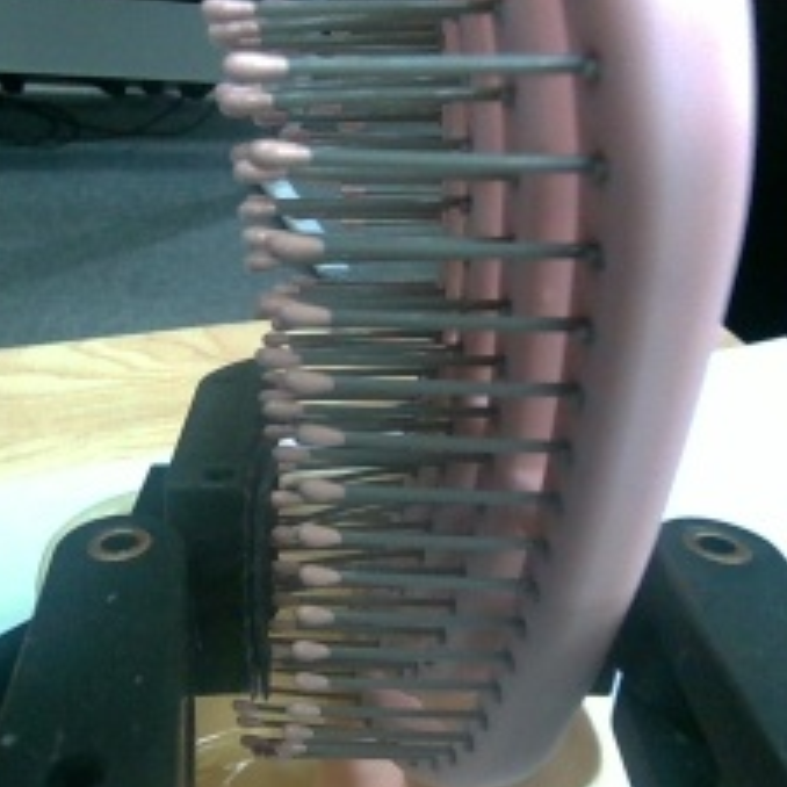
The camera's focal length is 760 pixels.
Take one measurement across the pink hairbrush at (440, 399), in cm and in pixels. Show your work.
True size ≈ 4.3 cm
Endpoints: (261, 408), (703, 386)
Size in pixels = √((703 - 261)² + (408 - 386)²) = 443 px
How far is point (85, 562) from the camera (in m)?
0.072
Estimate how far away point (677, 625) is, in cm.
6.7
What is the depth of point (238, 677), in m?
0.086
